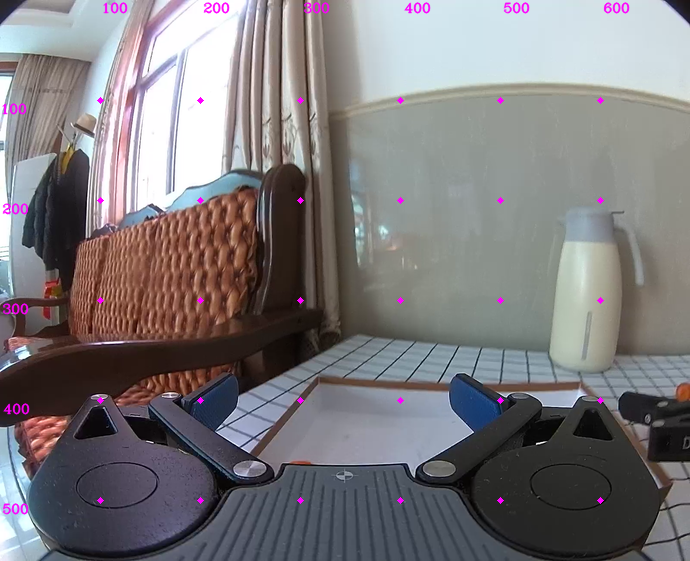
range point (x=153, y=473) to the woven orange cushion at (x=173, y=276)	85.2 centimeters.
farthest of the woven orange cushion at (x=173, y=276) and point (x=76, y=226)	Point (x=76, y=226).
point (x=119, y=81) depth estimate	130.7 centimeters.
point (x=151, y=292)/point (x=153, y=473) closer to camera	Point (x=153, y=473).
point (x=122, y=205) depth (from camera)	155.0 centimeters.
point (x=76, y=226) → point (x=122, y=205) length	39.1 centimeters.
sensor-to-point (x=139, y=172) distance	155.7 centimeters.
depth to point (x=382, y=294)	74.8 centimeters.
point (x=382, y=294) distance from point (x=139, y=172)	173.0 centimeters.
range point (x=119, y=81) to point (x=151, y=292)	165.8 centimeters.
